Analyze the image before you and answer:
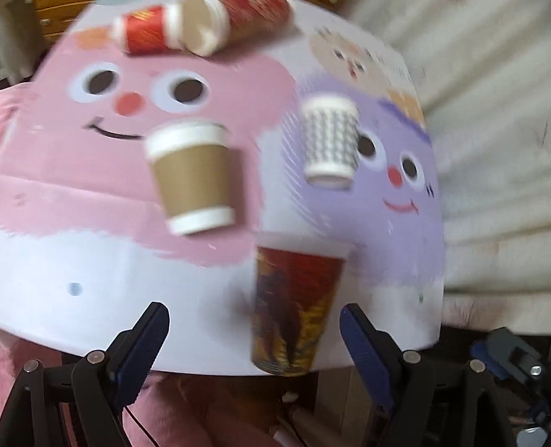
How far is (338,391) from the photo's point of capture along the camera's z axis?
75.6 cm

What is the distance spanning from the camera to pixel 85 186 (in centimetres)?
20.2

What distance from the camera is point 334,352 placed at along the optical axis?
0.27 metres

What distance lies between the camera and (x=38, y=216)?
175mm

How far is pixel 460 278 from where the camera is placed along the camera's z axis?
0.35m

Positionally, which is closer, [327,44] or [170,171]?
[170,171]

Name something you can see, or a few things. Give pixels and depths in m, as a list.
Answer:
- brown paper cup [192,179]: 0.189 m
- grey checked cup [329,141]: 0.253 m
- printed red-and-yellow plastic cup [291,307]: 0.187 m

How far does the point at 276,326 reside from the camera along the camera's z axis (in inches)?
7.56

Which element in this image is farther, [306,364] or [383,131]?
[383,131]

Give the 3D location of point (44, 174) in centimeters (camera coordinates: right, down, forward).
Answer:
(-24.4, -5.7, 18.3)

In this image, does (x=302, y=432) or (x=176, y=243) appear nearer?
(x=176, y=243)

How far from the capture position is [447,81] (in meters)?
0.39

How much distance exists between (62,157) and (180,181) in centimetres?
15.8

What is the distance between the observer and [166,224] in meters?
0.23

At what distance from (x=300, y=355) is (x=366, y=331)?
0.12 meters

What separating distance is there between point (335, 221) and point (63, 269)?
0.31 metres

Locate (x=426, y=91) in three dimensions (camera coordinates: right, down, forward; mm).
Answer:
(355, -309, 457)

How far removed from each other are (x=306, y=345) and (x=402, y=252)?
0.758ft
